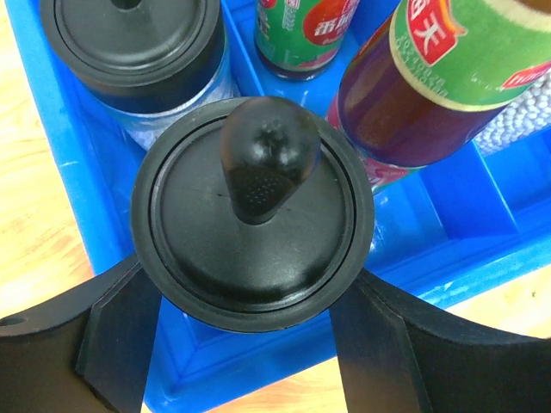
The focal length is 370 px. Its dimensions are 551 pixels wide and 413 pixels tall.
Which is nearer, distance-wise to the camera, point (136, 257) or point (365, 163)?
point (136, 257)

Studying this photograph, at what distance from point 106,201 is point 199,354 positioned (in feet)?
0.26

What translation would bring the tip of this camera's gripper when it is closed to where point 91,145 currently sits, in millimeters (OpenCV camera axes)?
(-65, -46, 2)

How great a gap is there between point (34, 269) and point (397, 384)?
21.9 cm

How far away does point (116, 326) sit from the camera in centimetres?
9.0

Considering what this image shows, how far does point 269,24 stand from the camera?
18.7 cm

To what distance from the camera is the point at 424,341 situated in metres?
0.07

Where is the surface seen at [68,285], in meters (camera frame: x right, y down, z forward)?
(-0.126, 0.048, 0.215)

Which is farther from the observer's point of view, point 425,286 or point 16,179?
point 16,179

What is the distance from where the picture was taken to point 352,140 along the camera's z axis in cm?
14.7

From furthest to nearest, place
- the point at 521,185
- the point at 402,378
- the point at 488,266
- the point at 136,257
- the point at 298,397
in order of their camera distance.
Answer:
1. the point at 521,185
2. the point at 298,397
3. the point at 488,266
4. the point at 136,257
5. the point at 402,378

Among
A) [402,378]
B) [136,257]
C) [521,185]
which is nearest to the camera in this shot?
[402,378]

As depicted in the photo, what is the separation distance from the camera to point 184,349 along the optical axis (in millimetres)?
159

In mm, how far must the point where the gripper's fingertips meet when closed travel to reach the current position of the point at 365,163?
62

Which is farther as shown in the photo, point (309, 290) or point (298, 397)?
point (298, 397)

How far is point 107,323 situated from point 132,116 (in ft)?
0.29

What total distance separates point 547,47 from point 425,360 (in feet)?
0.23

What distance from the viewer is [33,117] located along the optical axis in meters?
0.23

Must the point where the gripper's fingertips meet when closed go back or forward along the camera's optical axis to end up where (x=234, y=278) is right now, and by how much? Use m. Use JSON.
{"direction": "back", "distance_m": 0.060}

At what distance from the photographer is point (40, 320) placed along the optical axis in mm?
71

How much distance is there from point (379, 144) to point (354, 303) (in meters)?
0.06

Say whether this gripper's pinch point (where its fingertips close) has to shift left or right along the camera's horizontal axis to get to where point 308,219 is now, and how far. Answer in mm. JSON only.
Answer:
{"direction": "right", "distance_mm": 20}

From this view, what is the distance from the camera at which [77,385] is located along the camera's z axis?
70 mm

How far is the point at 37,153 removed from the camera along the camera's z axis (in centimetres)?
22.4

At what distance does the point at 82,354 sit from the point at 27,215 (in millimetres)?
188

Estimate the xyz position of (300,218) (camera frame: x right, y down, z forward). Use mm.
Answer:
(6, 3, 92)

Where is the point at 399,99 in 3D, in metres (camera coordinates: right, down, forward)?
(0.036, -0.031, 0.112)
